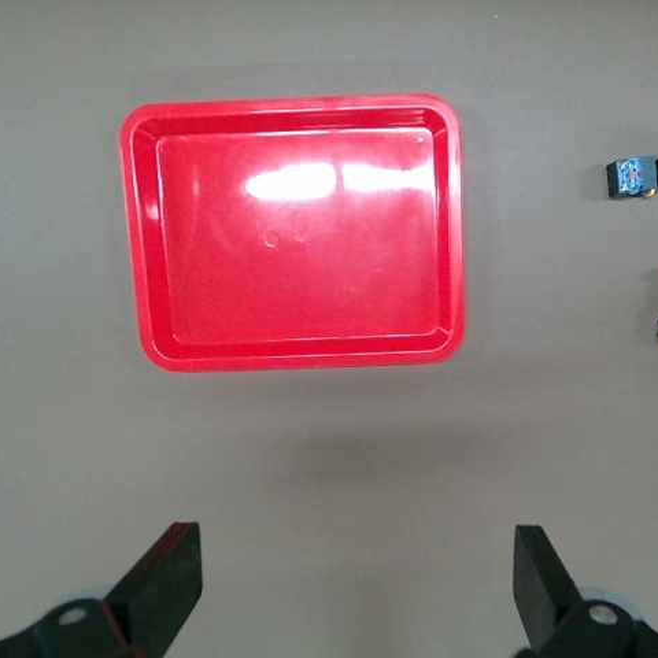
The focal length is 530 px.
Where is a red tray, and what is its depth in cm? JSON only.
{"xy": [295, 225], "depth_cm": 55.3}
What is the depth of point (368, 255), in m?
0.559
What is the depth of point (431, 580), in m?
0.612
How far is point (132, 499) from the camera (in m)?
0.595
